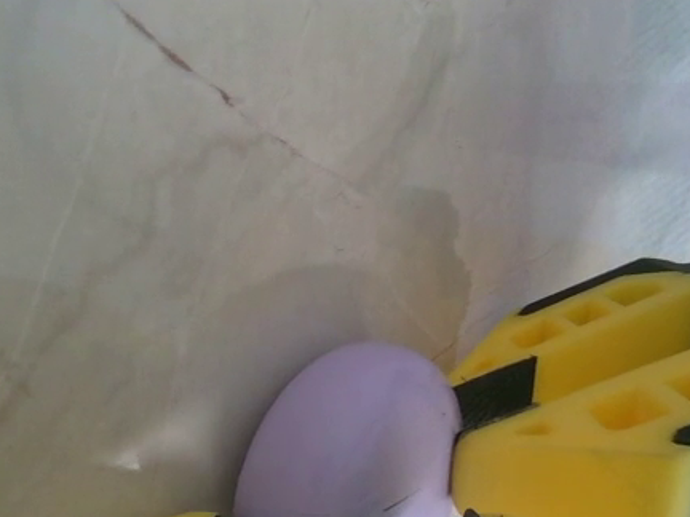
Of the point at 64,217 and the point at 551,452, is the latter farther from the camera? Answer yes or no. yes
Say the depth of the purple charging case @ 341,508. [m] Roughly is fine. 0.09 m
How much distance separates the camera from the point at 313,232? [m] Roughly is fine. 0.10 m
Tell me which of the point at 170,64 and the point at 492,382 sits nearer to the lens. the point at 170,64
